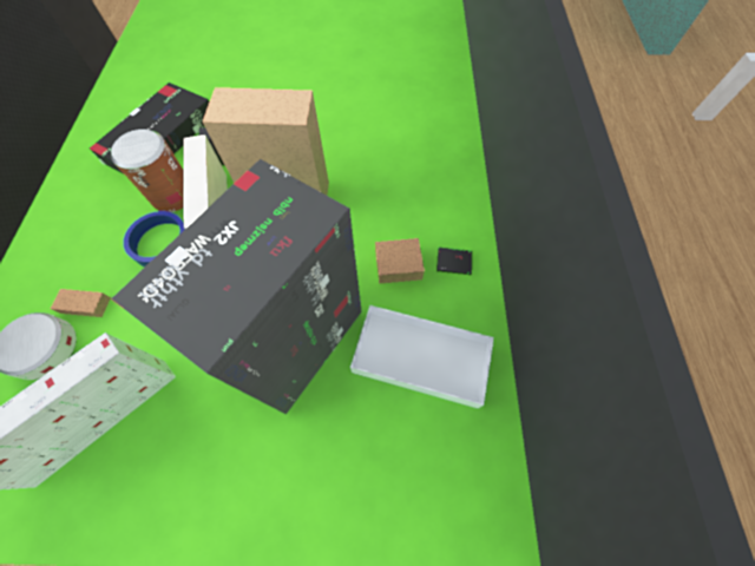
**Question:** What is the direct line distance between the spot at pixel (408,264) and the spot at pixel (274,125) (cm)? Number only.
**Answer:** 25.2

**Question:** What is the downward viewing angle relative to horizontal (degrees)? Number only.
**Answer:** 64

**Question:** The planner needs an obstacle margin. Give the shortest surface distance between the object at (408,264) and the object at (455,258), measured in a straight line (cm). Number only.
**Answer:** 2.3

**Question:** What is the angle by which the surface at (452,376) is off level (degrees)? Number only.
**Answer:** 0

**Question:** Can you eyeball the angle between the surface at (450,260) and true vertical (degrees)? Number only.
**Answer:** 90

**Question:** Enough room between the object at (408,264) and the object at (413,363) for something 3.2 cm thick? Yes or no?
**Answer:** Yes.

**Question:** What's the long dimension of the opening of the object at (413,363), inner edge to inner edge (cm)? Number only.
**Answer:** 16.6

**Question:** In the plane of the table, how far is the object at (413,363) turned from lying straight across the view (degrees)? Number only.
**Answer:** 16

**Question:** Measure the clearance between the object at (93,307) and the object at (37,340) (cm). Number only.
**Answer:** 1.0

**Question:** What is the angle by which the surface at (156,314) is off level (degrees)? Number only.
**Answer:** 0

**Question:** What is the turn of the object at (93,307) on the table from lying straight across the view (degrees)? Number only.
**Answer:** 6

